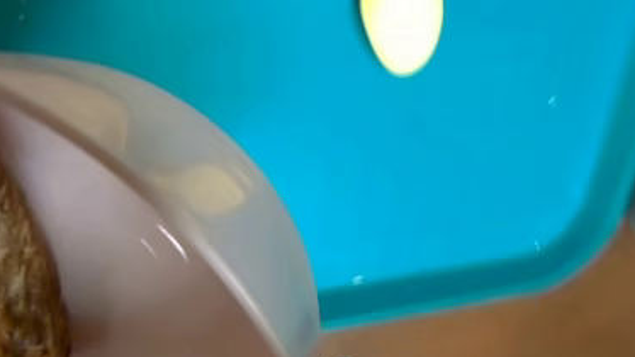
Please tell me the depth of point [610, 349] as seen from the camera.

Around 40.2cm

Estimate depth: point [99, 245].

Around 15.6cm

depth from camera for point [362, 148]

Around 25.4cm

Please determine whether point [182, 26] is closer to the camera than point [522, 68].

Yes

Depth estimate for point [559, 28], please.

Around 25.7cm

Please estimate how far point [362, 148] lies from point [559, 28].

Around 10.8cm

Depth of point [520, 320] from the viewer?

Around 35.5cm

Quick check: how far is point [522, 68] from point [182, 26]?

Around 15.7cm

